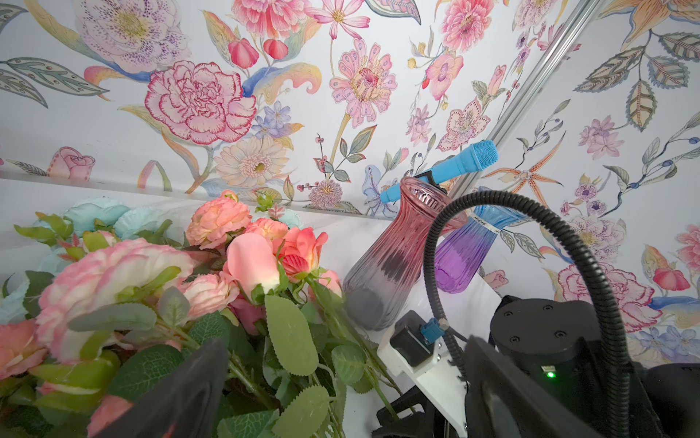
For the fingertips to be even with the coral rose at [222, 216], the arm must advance 18.3 centimeters.
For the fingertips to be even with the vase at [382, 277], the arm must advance 21.3 centimeters.
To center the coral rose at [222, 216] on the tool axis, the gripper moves 14.0 centimeters to the left and 3.9 centimeters down.
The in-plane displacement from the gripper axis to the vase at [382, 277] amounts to 5.2 centimeters to the right and 14.7 centimeters down.
